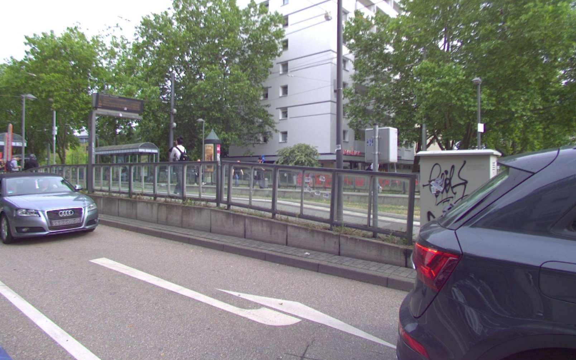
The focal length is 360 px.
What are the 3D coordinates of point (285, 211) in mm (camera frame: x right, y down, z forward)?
(-54, 604, 7132)

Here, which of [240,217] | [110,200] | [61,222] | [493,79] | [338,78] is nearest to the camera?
[338,78]

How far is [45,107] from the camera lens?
43214 millimetres

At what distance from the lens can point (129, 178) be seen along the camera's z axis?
9.61m

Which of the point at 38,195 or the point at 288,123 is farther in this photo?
the point at 288,123

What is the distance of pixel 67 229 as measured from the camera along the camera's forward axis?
744 centimetres

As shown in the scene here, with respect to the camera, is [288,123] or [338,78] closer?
[338,78]

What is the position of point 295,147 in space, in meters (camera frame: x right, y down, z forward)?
(0.74, -3.10, 34.51)

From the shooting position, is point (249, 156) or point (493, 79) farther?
point (249, 156)

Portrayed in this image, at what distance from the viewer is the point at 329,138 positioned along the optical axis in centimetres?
3948

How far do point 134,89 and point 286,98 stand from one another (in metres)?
17.3

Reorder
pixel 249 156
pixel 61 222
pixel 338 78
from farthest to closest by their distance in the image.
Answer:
1. pixel 249 156
2. pixel 61 222
3. pixel 338 78

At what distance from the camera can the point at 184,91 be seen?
41.6m

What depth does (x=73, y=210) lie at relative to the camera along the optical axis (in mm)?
7649

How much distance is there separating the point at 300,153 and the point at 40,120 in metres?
33.7

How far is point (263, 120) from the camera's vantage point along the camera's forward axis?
3907cm

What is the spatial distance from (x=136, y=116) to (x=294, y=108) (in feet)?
103

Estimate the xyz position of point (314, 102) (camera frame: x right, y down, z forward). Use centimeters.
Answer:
(299, -860, 4062)

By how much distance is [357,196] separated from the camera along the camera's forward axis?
49.0ft

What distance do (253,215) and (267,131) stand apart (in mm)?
38980

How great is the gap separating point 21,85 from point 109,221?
43.3 meters

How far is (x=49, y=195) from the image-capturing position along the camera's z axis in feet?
25.4

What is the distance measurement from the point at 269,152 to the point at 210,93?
42.6 feet
